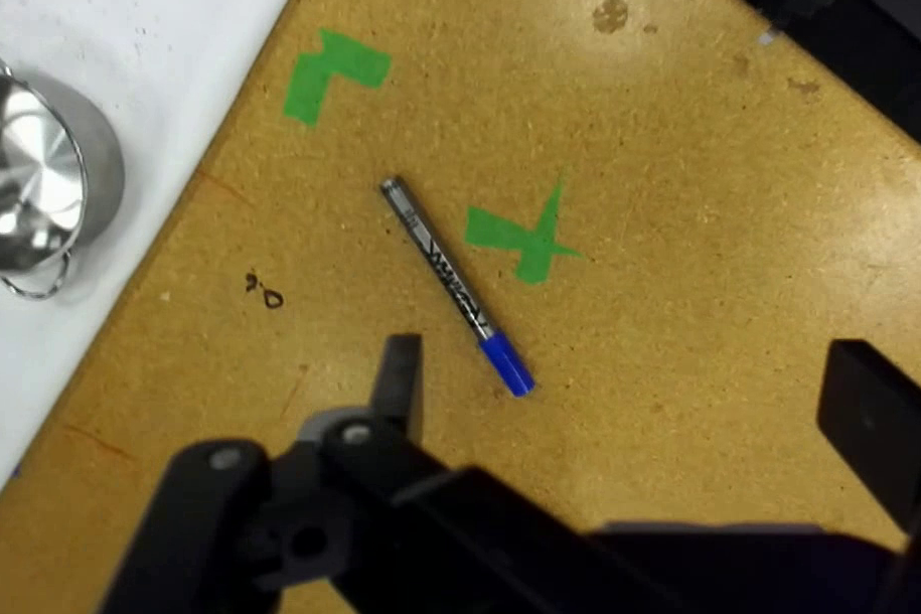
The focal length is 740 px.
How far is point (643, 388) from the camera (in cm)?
48.6
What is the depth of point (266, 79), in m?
0.446
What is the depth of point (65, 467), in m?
0.529
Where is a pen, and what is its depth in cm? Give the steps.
Position in the image: (495, 346)
Edges: (385, 180), (527, 393)
Size in pixels = √((527 − 385)² + (393 − 180)²) = 256 px
Actual size ≈ 16.1 cm
Distance = focal length × actual size / size in pixels = 740 × 16.1 / 256 = 46.5 cm
